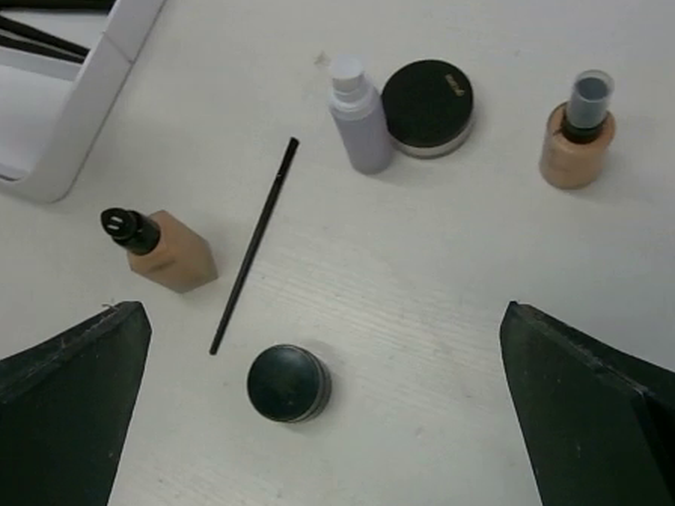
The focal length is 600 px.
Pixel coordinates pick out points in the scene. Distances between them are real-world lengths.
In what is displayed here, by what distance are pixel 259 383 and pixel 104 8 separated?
355mm

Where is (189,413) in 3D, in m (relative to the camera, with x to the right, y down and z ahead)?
(-0.097, 0.105, 0.389)

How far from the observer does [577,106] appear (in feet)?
0.99

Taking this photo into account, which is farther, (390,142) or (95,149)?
(95,149)

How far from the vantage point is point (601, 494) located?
97mm

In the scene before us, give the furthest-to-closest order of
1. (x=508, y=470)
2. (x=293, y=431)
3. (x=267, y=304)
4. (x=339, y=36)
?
(x=339, y=36) → (x=267, y=304) → (x=293, y=431) → (x=508, y=470)

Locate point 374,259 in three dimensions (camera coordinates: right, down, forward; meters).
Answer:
(0.024, 0.004, 0.392)

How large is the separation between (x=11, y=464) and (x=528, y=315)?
0.335 feet

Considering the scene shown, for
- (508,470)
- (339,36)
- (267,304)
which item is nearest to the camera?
(508,470)

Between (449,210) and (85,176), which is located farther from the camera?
(85,176)

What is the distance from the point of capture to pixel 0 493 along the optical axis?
0.275ft

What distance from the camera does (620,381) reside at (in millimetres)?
93

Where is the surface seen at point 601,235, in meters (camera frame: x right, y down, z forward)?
(0.161, -0.011, 0.365)

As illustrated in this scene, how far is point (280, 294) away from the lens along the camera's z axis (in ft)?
1.31

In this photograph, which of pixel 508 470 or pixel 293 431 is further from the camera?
pixel 293 431

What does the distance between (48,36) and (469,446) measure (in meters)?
0.47

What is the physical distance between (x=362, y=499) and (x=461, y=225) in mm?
178

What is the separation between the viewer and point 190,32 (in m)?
0.48

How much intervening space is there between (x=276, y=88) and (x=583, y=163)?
22.8 centimetres

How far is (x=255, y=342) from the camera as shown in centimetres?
39.3

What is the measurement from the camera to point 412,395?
363 millimetres

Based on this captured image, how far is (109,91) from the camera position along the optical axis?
18.41 inches

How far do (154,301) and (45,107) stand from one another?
0.680 feet
